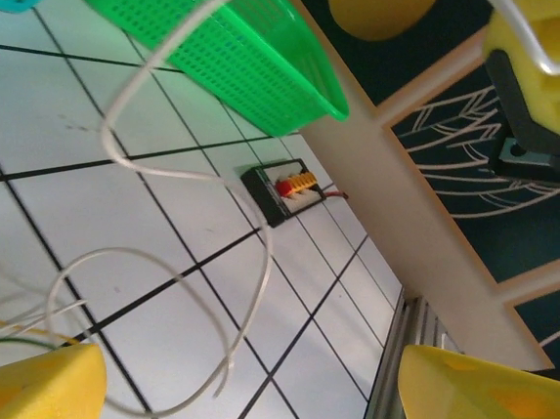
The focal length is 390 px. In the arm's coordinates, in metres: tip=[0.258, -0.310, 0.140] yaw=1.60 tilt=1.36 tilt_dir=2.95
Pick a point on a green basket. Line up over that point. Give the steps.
Green basket: at (254, 55)
Where the gripper would land: below the picture
Gap right in the picture ≈ 0.049 m
Gap up in the picture ≈ 0.368 m
Picture right, in the arm's axes = (cos(yaw), sin(yaw)) = (cos(1.60), sin(1.60)) = (-0.029, 1.000)
Picture up, in the arm's axes = (-sin(yaw), cos(yaw)) = (-1.000, -0.029)
Move = gap right · picture right + gap up · picture up = 0.049 · (-0.029, 1.000) + 0.368 · (-1.000, -0.029) = (-0.369, 0.038) m
Target = tip + move = (0.258, -0.310) + (-0.369, 0.038) = (-0.111, -0.272) m
Length of the move = √((-0.369)² + 0.038²) = 0.371 m
Lined up already (within 0.02 m)? 0.371 ≥ 0.02, so no
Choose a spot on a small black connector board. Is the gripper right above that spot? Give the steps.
Small black connector board: at (261, 180)
Where the gripper would land: below the picture
Gap right in the picture ≈ 0.123 m
Gap up in the picture ≈ 0.283 m
Picture right, in the arm's axes = (cos(yaw), sin(yaw)) = (cos(1.60), sin(1.60)) = (-0.029, 1.000)
Picture up, in the arm's axes = (-sin(yaw), cos(yaw)) = (-1.000, -0.029)
Move = gap right · picture right + gap up · picture up = 0.123 · (-0.029, 1.000) + 0.283 · (-1.000, -0.029) = (-0.287, 0.115) m
Target = tip + move = (0.258, -0.310) + (-0.287, 0.115) = (-0.029, -0.195) m
Length of the move = √((-0.287)² + 0.115²) = 0.309 m
Lined up (within 0.02 m)? 0.309 ≥ 0.02, so no
